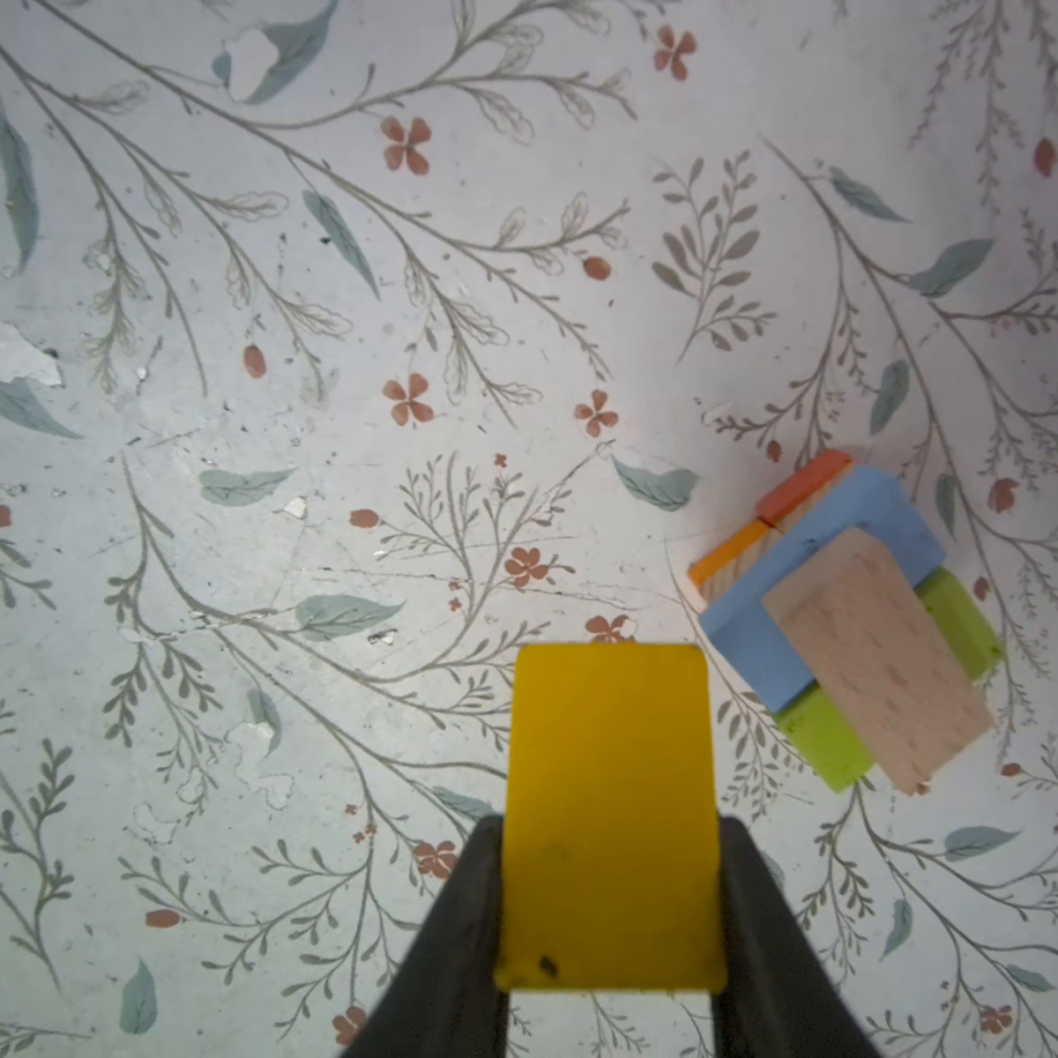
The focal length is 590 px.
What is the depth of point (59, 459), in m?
0.16
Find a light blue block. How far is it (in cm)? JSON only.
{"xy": [867, 501], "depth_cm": 14.8}
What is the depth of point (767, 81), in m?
0.17
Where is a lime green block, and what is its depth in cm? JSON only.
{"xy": [949, 604], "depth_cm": 15.6}
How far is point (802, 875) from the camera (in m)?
0.23
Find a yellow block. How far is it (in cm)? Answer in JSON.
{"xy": [608, 850], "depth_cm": 7.9}
